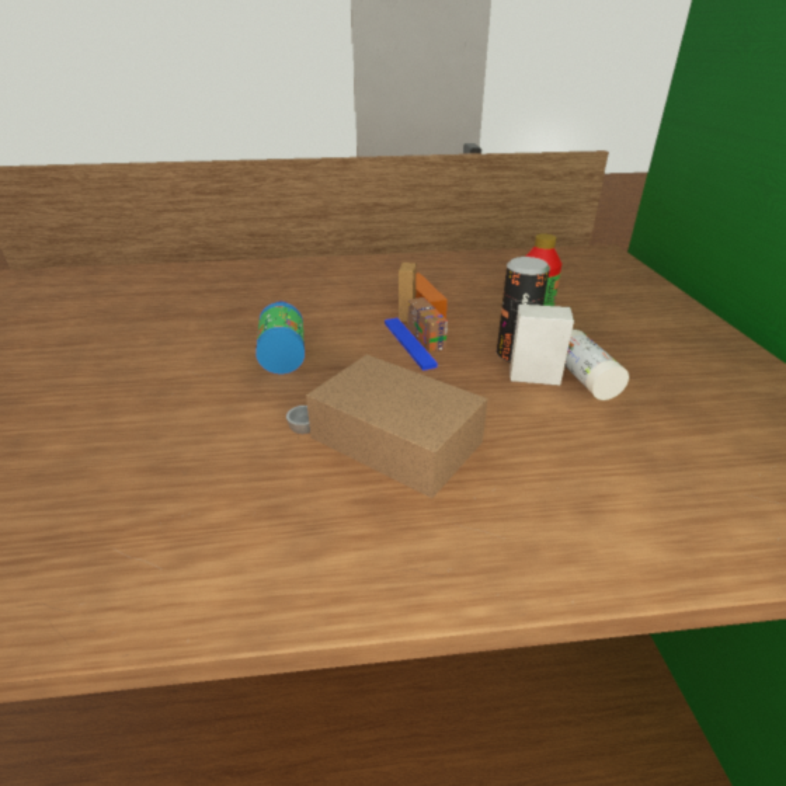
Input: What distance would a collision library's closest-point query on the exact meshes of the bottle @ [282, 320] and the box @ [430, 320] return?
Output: 0.159 meters
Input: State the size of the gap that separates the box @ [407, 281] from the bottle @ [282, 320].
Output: 0.150 meters
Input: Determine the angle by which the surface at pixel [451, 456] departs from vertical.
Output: 0°
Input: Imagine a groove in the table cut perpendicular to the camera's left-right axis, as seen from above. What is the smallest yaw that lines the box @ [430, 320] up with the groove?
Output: 19°
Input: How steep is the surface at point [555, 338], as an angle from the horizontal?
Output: 90°
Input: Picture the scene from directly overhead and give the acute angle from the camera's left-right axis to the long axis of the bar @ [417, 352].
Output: 69°
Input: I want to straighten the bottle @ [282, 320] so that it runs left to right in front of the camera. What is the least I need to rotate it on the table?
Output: 80°
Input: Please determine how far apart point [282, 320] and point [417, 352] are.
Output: 0.188 meters
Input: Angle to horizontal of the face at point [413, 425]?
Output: 0°
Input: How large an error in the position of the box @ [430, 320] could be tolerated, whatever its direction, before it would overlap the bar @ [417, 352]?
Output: 0.007 meters
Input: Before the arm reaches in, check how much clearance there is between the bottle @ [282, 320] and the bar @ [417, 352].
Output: 0.129 meters
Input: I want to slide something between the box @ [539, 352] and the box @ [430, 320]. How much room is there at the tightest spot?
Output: 0.096 meters
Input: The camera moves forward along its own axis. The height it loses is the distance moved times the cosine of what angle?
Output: 56°
